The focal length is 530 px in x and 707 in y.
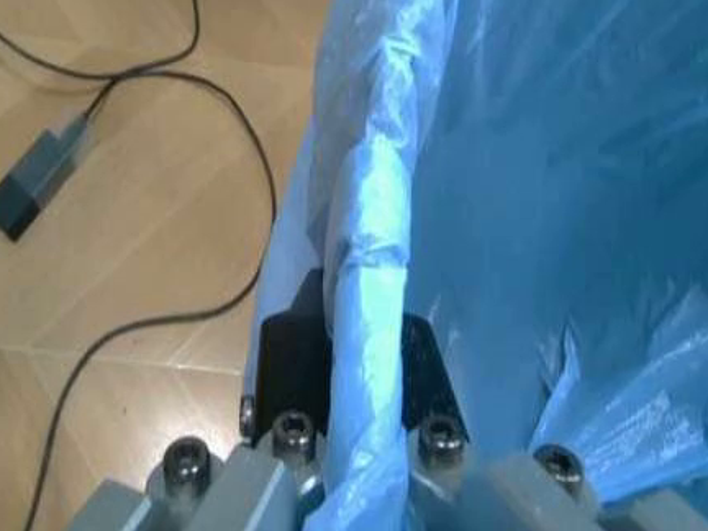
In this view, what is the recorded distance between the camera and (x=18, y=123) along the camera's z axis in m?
0.780

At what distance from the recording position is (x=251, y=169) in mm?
823

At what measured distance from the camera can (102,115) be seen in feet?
2.651

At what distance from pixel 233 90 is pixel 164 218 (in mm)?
202

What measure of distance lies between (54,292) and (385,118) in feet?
2.419

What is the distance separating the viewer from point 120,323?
71.4 centimetres

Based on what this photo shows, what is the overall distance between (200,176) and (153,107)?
123 millimetres

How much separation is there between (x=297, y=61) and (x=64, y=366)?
20.18 inches

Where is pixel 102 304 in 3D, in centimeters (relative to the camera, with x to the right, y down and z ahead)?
(-35.4, 4.0, 71.8)

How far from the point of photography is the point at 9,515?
0.615 meters

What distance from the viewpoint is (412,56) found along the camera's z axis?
117 mm

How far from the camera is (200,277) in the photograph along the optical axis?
755 mm

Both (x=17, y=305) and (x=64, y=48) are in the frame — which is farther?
(x=64, y=48)

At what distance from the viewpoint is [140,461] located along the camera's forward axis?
664 mm

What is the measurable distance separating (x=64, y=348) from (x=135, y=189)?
0.671 feet

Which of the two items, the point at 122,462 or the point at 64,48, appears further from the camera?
the point at 64,48

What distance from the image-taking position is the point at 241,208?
2.623 feet

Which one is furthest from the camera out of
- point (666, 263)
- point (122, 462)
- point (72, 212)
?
point (72, 212)

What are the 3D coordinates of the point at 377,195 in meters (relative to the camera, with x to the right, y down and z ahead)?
(0.005, -0.010, 0.107)

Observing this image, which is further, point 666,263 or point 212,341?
point 212,341

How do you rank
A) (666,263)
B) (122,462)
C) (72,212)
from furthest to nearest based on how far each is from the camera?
(72,212) → (122,462) → (666,263)

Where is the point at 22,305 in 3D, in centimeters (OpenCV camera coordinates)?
(-46.3, 4.1, 69.7)

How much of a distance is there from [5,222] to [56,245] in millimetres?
70
